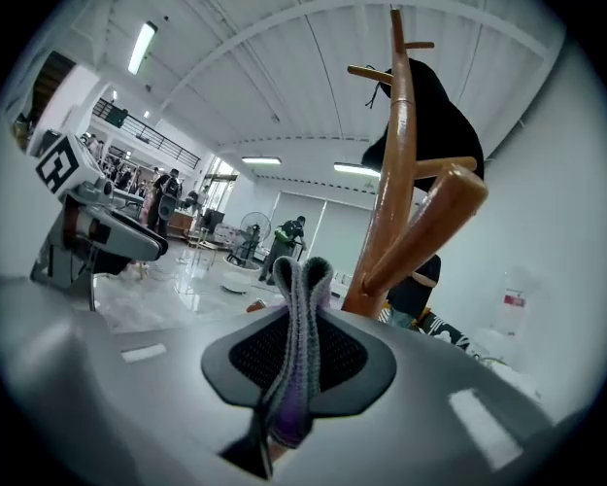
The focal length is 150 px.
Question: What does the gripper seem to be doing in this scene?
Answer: Handling a folded piece of fabric

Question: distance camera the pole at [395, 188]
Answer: 0.11 m

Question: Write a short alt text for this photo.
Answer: A fisheye view of a gripper with folded grey and purple fabric, beside a wooden stand in a bright white room.

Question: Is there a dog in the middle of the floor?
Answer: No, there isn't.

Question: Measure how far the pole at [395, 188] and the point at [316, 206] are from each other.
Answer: 4.33 m

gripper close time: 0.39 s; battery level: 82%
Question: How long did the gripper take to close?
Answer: 0.39 s

